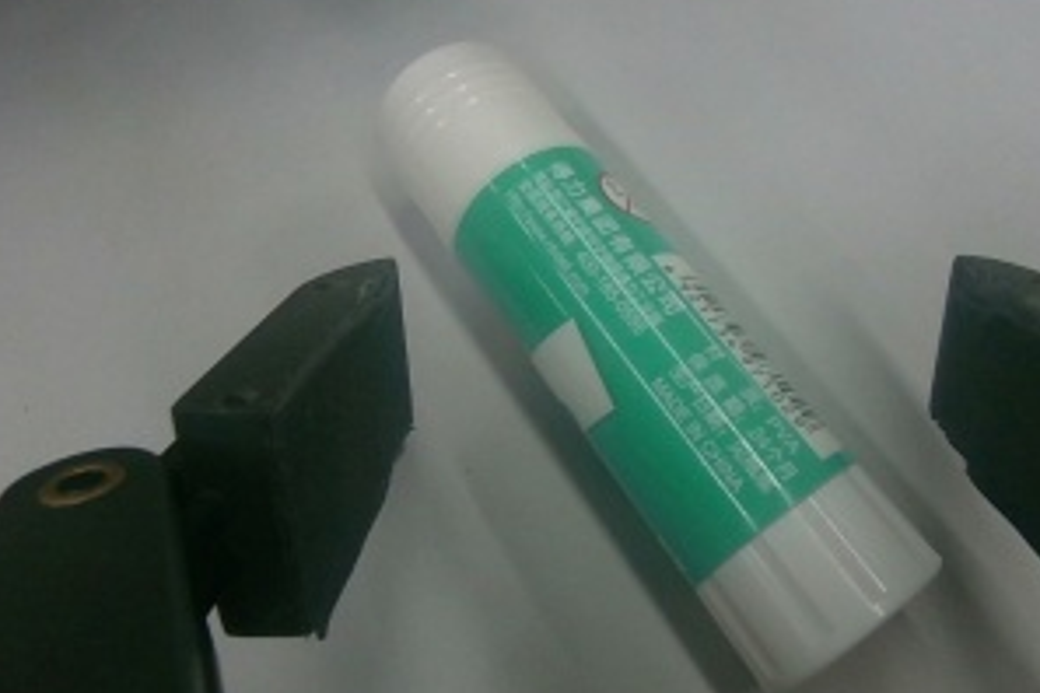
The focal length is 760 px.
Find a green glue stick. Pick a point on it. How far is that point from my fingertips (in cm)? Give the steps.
Where the fingertips would meet: at (678, 369), depth ~ 11.2 cm
Green glue stick: at (803, 558), depth ~ 7.9 cm
Ahead = object depth - fingertip depth = 7.9 - 11.2 = -3.3 cm
Right of the fingertips ~ 1.0 cm
Down from the fingertips ~ 1.7 cm
Total distance = sqrt(ahead**2 + right**2 + down**2) = sqrt((-3.3)**2 + 1.0**2 + 1.7**2) = 3.8 cm
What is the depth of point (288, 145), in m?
0.135
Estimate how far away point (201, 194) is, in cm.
13.1
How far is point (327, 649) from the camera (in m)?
0.099
